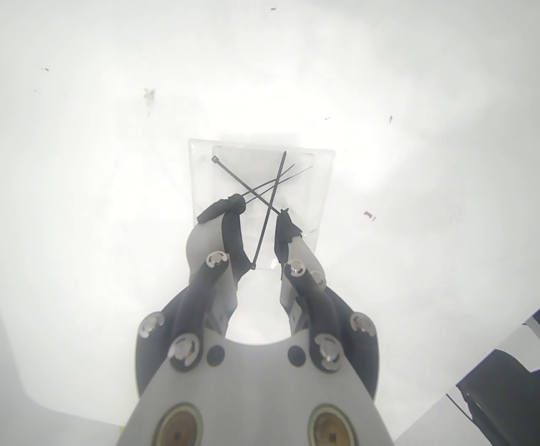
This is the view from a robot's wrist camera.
Of the surface at <266, 289> and the surface at <328, 121>, the one in front from the camera's view is the surface at <328, 121>.
Of the surface at <388, 58> and the surface at <83, 134>, the more distant from the viewpoint is the surface at <83, 134>.
Of the surface at <41, 303> and the surface at <130, 391>, the one with the larger depth is the surface at <130, 391>.
The range from the camera to the surface at <363, 278> is 19.1cm.
The surface at <130, 391> and the surface at <41, 303> sit about 18.3cm from each other.
